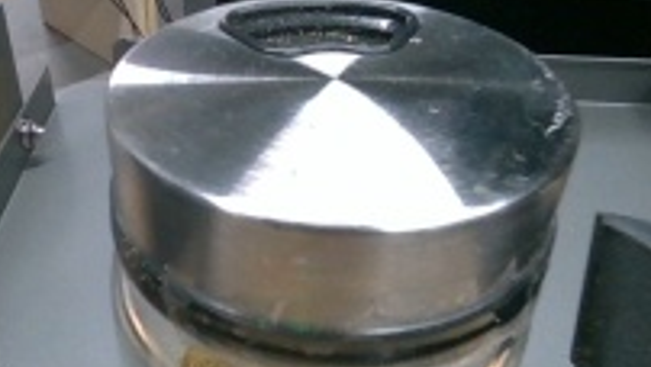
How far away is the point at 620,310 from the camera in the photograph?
98mm

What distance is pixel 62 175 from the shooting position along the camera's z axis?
241mm

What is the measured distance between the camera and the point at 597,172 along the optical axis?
256mm

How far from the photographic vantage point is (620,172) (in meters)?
0.26

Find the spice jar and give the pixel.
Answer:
(336,304)

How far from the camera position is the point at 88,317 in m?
0.19

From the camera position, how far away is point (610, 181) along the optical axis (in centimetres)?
25.2

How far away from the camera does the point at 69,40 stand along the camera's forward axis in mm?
1956
